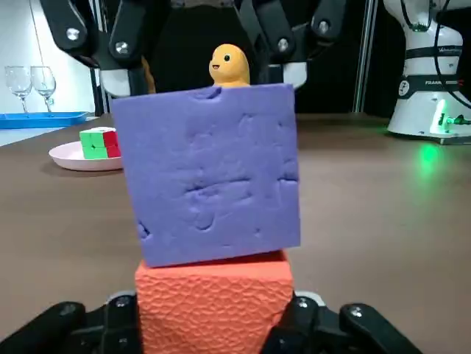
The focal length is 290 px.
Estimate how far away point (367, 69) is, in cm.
128.4
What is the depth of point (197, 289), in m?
0.098
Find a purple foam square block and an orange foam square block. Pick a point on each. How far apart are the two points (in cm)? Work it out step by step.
Purple foam square block: pixel (214, 192), depth ≈ 9.2 cm
Orange foam square block: pixel (214, 299), depth ≈ 9.9 cm
Gap in the image plane ≈ 3.7 cm
Depth gap = 9.9 - 9.2 = 0.7 cm
Distance = √(gap in the image plane² + depth gap²) = √(3.7² + 0.7²) = 3.8 cm
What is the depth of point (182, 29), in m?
1.183
